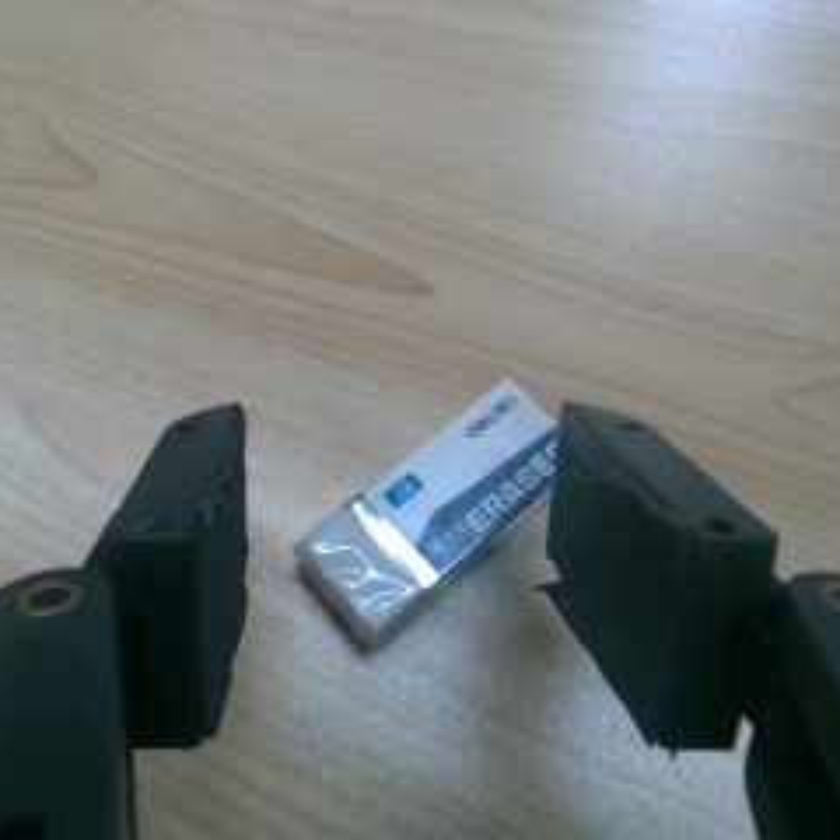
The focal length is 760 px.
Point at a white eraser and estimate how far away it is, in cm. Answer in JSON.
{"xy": [435, 526], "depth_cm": 11.0}
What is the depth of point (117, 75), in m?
0.168
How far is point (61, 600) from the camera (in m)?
0.067
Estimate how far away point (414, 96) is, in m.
0.166
